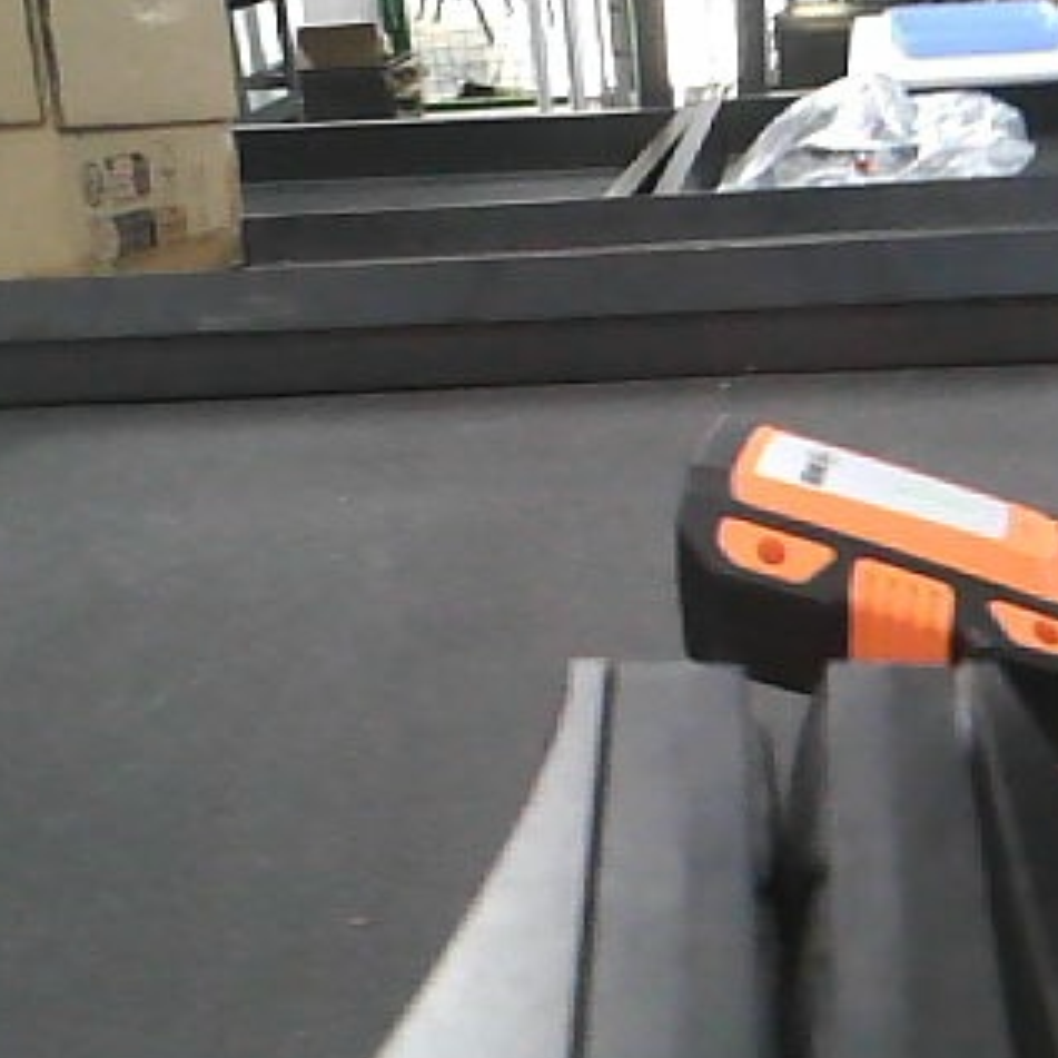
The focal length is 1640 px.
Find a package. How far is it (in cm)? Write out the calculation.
Position in the image: (862, 131)
Edge pixels: (763, 136), (1023, 123)
Size in pixels = sqrt((1023 - 763)^2 + (136 - 123)^2) = 260 px
Real size ≈ 27.7 cm
Distance from the camera = focal length * real size / size in pixels = 1640 * 27.7 / 260 = 174.7 cm
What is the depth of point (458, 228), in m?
1.214
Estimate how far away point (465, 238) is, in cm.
121.0
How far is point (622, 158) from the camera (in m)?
1.891
